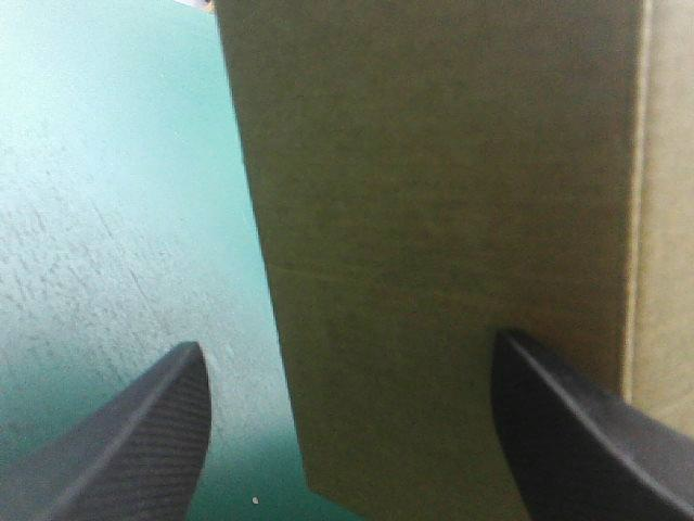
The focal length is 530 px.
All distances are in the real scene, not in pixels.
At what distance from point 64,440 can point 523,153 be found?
0.10 metres

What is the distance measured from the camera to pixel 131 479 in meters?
0.08

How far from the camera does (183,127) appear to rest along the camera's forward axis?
1.853 ft

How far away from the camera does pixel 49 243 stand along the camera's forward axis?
1.131 feet

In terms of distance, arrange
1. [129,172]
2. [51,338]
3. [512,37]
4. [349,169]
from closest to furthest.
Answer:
[512,37] → [349,169] → [51,338] → [129,172]

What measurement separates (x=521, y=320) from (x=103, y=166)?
1.282 ft

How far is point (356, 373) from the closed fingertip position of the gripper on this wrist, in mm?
37

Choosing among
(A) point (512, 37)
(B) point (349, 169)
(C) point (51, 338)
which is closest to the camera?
(A) point (512, 37)

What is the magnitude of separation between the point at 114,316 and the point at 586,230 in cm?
32.1

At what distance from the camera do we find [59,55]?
468mm

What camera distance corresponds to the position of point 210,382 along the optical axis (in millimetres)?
386

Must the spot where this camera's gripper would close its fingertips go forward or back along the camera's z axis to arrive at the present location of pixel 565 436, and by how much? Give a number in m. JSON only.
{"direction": "back", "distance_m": 0.035}

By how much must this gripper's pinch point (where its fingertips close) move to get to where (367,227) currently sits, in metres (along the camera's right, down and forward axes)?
(0.005, -0.033, 0.018)

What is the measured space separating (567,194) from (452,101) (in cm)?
3.1

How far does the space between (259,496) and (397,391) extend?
257mm

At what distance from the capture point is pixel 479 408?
0.13m

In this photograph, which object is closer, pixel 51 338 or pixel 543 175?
pixel 543 175

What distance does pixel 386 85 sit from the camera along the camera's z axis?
0.12 metres

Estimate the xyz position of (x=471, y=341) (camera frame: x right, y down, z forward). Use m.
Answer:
(0.031, 0.026, 0.129)

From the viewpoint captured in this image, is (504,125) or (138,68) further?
(138,68)

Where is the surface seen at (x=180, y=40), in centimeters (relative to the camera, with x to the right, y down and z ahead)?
(-20.6, -24.6, 68.8)

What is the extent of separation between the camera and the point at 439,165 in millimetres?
121

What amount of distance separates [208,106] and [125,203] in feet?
0.83

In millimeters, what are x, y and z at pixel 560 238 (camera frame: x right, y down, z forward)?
(44, 1, 109)

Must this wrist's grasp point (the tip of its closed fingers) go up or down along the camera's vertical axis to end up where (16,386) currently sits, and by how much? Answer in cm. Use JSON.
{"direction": "down", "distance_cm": 4.7}

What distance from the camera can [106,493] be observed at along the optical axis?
0.237 ft

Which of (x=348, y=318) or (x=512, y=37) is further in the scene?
(x=348, y=318)
